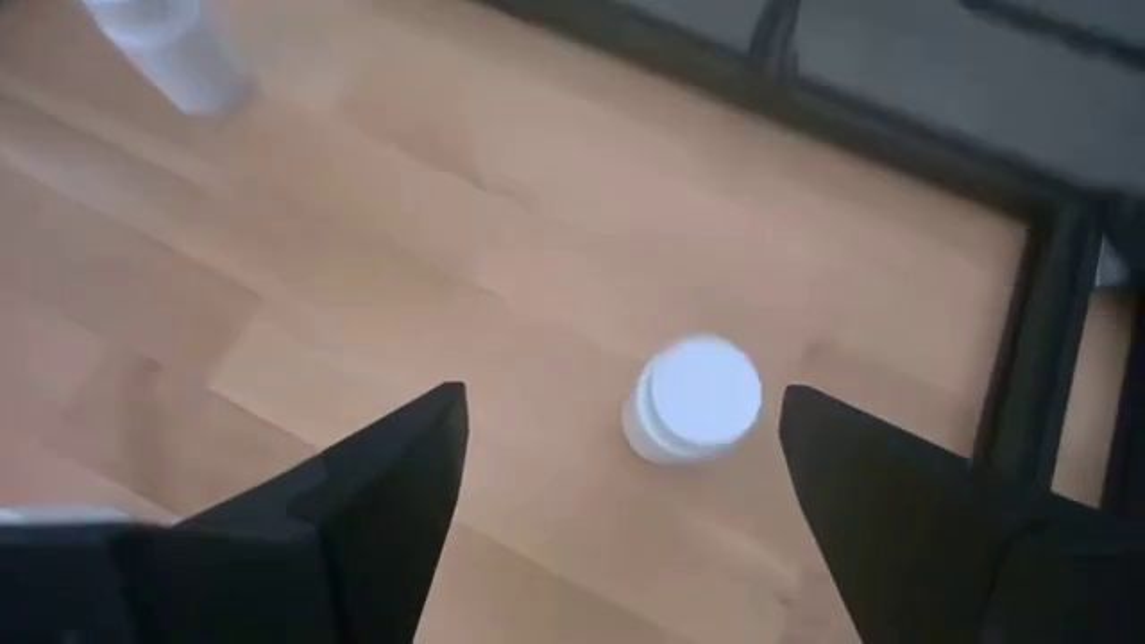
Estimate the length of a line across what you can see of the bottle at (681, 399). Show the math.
Actual size: about 4.4 cm
Endpoints: (630, 399), (761, 399)
Size in pixels = 761 - 630 = 131 px
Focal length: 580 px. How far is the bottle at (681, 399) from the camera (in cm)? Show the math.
Distance from the camera = focal length * actual size / size in pixels = 580 * 4.4 / 131 = 19.5 cm
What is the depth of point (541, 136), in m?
0.299
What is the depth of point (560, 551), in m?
0.236
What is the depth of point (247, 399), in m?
0.253
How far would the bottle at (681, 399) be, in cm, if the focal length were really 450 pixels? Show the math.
Distance from the camera = focal length * actual size / size in pixels = 450 * 4.4 / 131 = 15.1 cm
